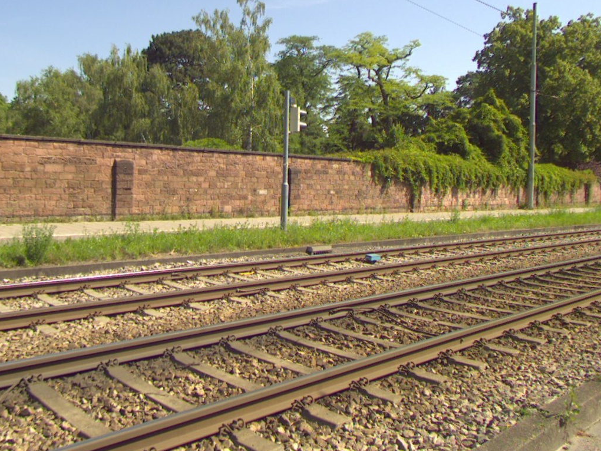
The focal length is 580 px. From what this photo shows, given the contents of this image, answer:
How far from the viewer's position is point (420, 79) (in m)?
45.6

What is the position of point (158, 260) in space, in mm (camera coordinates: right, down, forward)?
(-2346, 574, 9501)

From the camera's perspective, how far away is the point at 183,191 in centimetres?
1707

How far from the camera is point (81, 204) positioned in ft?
48.0

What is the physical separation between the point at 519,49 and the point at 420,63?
941cm

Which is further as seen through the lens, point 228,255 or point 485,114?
point 485,114

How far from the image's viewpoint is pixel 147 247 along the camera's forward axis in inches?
382

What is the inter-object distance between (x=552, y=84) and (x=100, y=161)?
4426cm

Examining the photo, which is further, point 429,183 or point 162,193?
point 429,183

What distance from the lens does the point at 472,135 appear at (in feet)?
110

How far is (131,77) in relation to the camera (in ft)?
150

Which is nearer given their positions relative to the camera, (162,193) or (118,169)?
(118,169)

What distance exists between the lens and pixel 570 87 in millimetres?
50853

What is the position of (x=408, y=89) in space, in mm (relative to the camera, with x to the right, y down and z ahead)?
(8451, -10417, 47618)

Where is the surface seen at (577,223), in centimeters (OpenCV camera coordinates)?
(1031, -13, 2387)

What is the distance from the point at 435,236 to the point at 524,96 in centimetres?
3817

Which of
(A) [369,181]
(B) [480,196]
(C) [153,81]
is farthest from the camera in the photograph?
(C) [153,81]

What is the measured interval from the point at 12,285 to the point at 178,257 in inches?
130

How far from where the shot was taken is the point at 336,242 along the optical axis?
13.0 meters

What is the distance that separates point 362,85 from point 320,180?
1190 inches

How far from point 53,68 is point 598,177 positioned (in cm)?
5736

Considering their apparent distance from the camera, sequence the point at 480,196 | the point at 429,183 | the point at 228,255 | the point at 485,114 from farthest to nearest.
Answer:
the point at 485,114
the point at 480,196
the point at 429,183
the point at 228,255

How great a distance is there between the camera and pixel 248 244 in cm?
1144
